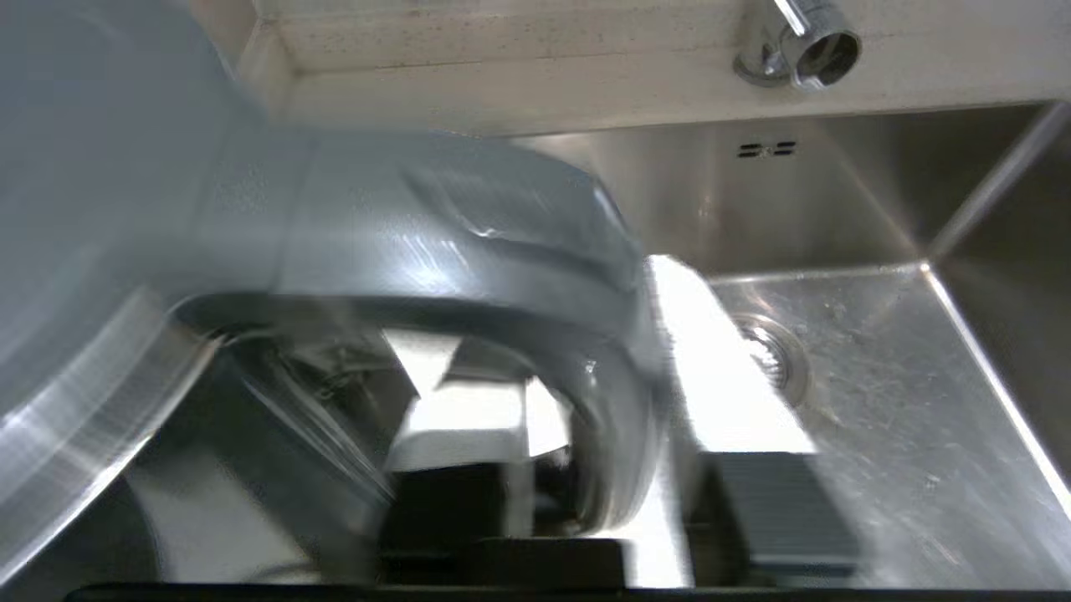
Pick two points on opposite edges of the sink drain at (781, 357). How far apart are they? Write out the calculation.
Actual size ≈ 9.3 cm
Edge pixels: (750, 314), (805, 391)
Apparent size = sqrt((805 - 750)^2 + (391 - 314)^2) = 95 px
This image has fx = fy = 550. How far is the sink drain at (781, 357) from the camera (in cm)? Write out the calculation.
Distance = focal length * actual size / apparent size = 550 * 9.3 / 95 = 53.8 cm
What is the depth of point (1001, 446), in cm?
49.4
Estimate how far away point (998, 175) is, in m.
0.504
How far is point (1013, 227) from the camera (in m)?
0.500
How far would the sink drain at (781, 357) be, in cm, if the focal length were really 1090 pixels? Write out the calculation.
Distance = focal length * actual size / apparent size = 1090 * 9.3 / 95 = 106.7 cm
